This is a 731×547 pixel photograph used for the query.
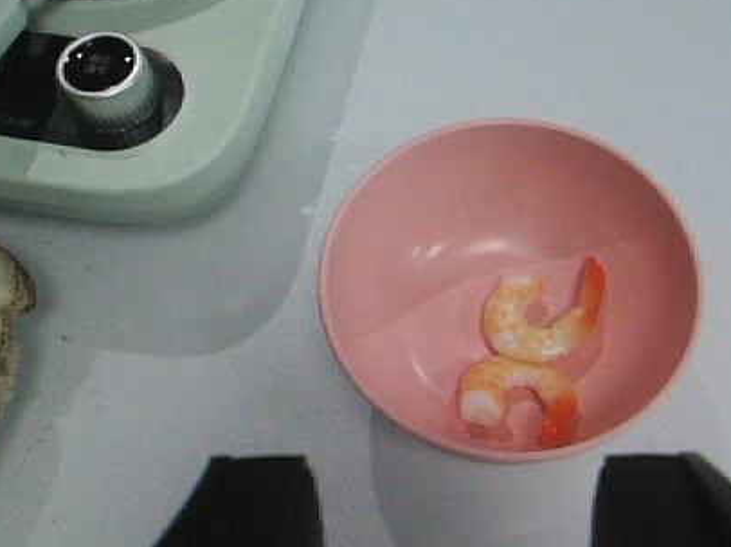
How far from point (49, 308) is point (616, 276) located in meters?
0.24

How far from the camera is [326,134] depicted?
0.42m

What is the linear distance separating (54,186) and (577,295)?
0.21 meters

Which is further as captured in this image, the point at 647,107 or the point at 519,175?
the point at 647,107

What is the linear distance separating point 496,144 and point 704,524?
0.856 ft

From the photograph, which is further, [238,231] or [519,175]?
[238,231]

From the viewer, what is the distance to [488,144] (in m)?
0.34

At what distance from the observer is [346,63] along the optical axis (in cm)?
43.5

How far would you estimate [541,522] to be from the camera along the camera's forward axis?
0.32m

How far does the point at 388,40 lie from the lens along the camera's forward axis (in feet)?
1.44

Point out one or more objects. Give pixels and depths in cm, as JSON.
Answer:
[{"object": "pink round bowl", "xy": [407, 260], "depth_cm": 35.2}]

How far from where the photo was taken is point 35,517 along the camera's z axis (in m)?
0.34

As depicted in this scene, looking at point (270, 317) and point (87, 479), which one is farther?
point (270, 317)

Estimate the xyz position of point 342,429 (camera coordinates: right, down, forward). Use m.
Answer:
(-0.009, 0.061, 0.348)

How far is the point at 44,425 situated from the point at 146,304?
6.1 cm

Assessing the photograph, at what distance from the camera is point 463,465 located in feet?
1.10

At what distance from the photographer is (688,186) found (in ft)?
1.26

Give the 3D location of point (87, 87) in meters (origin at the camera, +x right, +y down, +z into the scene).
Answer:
(-0.102, -0.069, 0.342)
